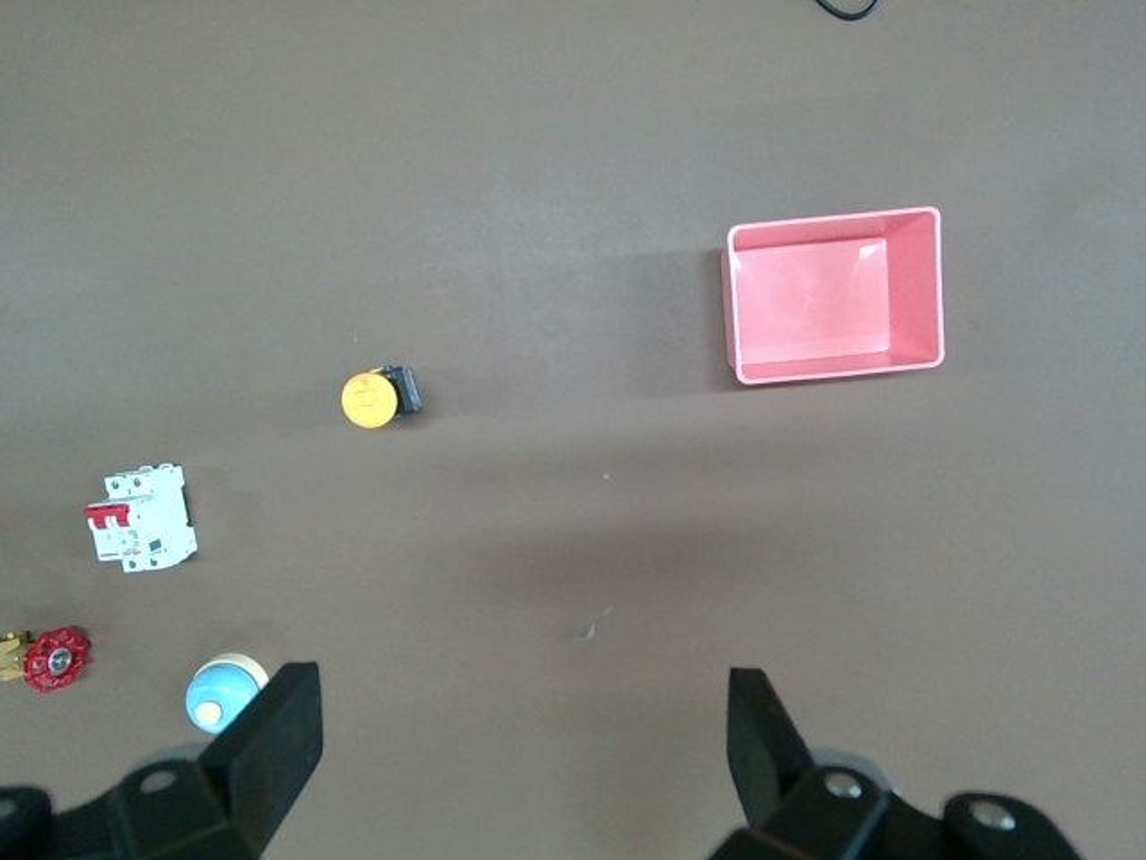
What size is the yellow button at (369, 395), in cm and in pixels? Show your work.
Real size ≈ 3.7 cm
Endpoints: (369, 373), (369, 427)
Apparent size = 427 − 373 = 54 px
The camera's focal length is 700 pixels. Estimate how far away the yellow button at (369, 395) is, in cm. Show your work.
Distance = focal length × real size ÷ apparent size = 700 × 3.7 ÷ 54 = 48.0 cm
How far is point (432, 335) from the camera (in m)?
0.553
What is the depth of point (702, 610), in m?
0.579
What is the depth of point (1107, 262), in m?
0.532
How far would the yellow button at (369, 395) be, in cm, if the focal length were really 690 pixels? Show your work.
Distance = focal length × real size ÷ apparent size = 690 × 3.7 ÷ 54 = 47.3 cm
